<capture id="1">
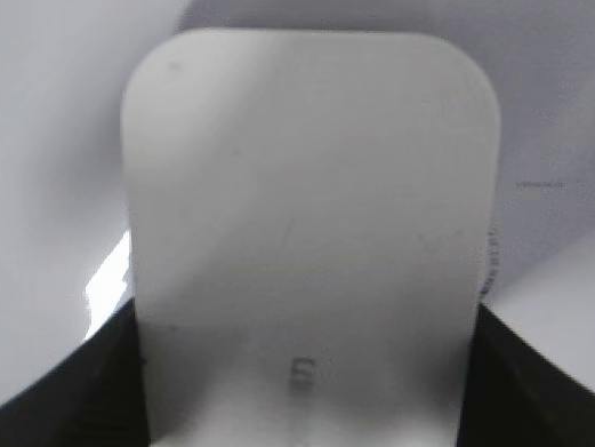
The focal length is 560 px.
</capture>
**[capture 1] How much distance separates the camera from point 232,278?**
102 millimeters

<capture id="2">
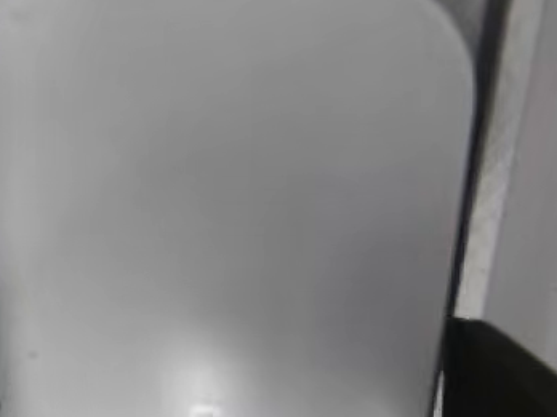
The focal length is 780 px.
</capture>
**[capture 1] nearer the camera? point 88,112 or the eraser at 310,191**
The eraser at 310,191

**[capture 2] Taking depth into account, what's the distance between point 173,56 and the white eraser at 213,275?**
29 millimeters

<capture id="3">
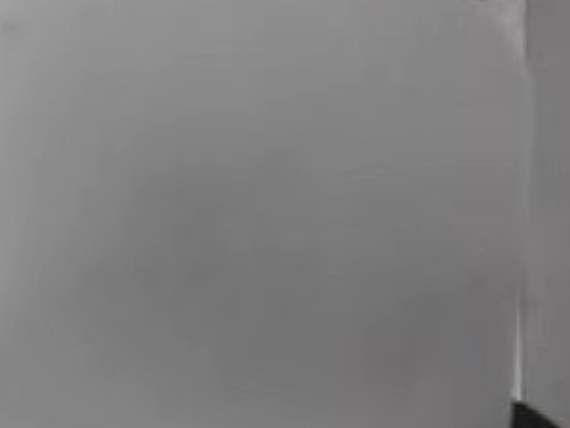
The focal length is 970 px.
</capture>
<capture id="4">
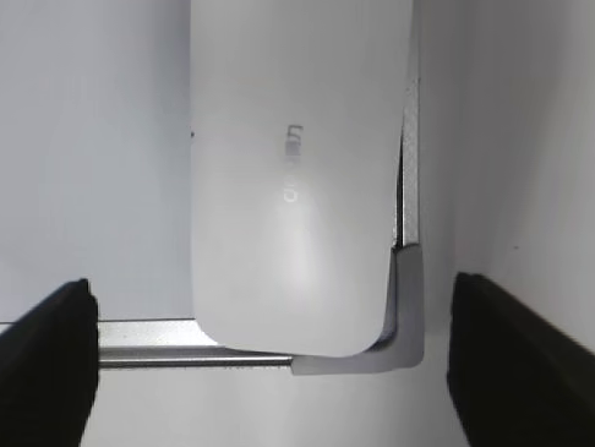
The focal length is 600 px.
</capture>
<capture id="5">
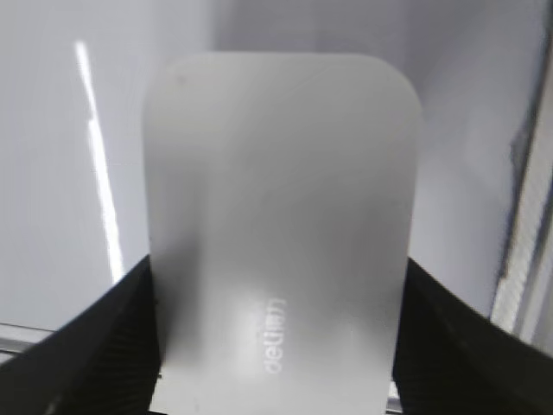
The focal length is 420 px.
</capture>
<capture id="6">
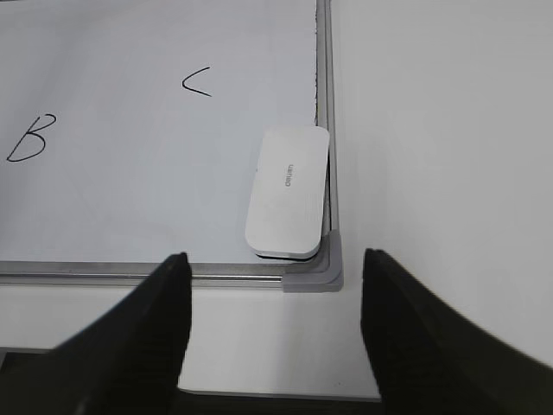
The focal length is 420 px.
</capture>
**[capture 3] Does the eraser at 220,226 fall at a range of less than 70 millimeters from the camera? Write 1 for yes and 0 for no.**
0

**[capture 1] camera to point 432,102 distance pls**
92 millimeters

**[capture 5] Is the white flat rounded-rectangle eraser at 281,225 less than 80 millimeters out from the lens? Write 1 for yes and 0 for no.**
0

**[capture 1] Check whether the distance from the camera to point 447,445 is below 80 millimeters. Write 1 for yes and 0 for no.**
0

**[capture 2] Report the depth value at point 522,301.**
150 millimeters

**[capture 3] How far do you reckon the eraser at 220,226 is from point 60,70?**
23 millimeters

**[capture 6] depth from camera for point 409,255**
343 millimeters

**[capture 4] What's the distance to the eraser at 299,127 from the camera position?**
176 millimeters

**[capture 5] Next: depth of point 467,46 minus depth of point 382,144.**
58 millimeters

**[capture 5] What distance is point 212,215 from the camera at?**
102 millimeters

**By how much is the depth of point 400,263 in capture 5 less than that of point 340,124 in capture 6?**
322 millimeters

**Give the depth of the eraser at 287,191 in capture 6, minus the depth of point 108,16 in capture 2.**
252 millimeters

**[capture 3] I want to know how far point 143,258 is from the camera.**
103 millimeters

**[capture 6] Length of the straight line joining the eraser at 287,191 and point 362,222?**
72 millimeters

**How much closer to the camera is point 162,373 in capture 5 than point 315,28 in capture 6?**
390 millimeters

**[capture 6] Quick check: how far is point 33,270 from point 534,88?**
496 millimeters

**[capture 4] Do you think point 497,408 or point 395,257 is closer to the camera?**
Point 497,408

